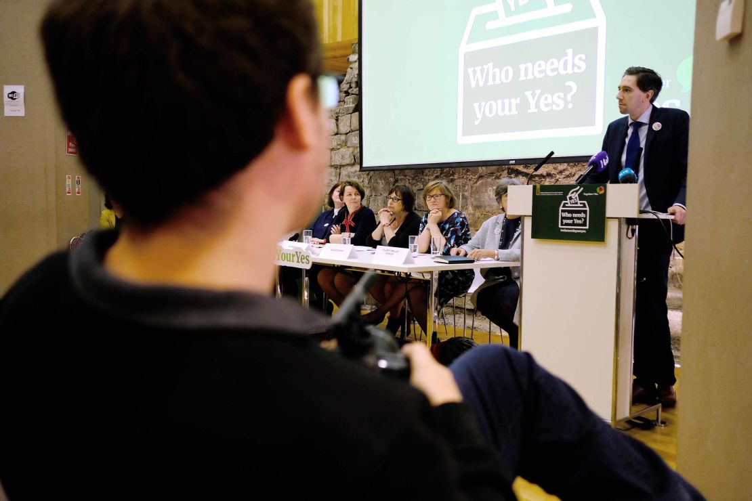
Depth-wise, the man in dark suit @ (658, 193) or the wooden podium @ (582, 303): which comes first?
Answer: the wooden podium
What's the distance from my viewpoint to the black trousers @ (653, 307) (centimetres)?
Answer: approx. 445.0 centimetres
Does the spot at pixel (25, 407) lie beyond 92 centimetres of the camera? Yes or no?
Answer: yes
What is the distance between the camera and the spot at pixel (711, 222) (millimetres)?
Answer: approx. 3133 millimetres
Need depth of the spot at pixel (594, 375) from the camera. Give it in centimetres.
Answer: approx. 412.9 centimetres
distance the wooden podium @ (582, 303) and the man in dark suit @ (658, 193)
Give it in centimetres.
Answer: approx. 102.9 centimetres
